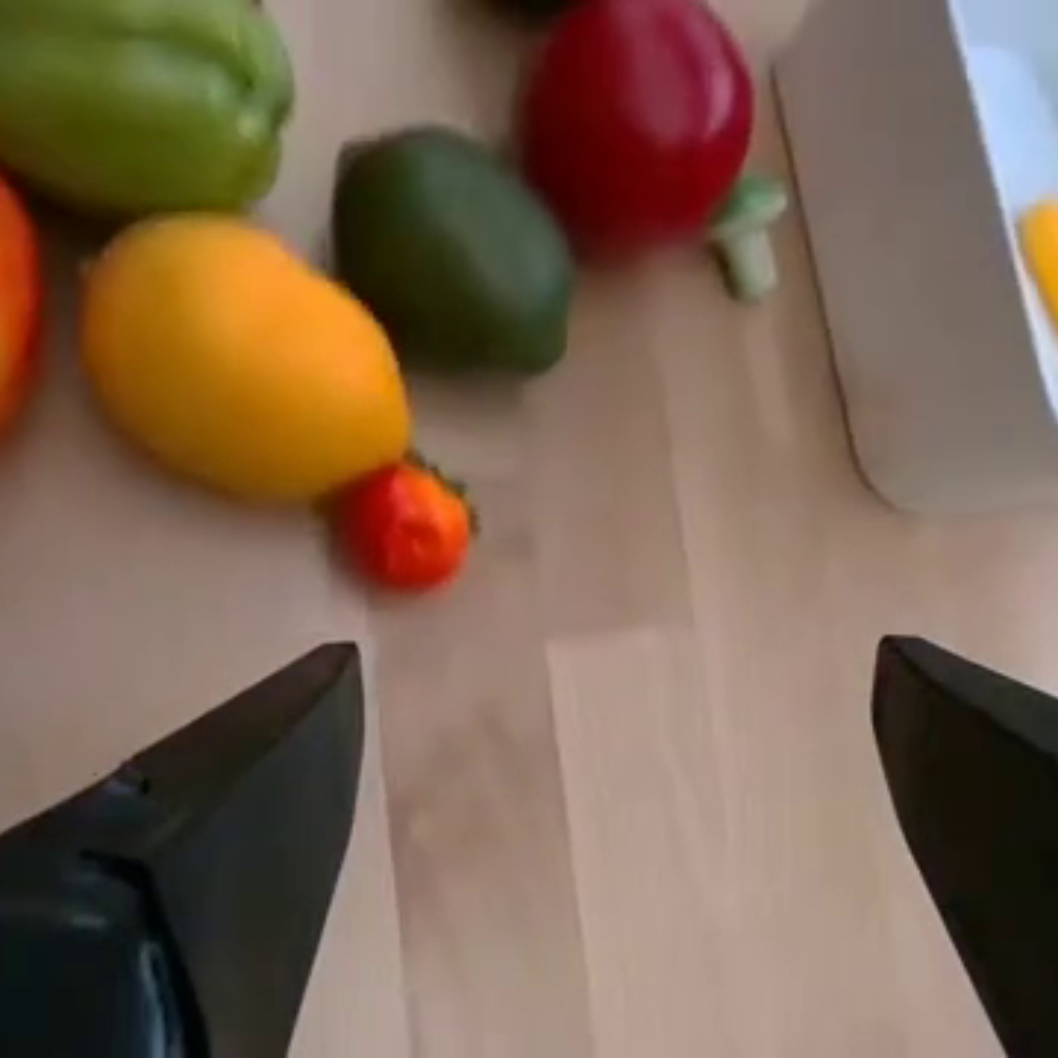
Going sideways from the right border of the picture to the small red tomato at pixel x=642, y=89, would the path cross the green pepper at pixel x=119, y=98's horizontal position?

no

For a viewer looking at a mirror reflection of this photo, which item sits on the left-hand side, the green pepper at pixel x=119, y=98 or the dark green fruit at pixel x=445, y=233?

the dark green fruit

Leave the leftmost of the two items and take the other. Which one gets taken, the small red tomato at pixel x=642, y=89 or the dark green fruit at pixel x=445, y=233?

the small red tomato

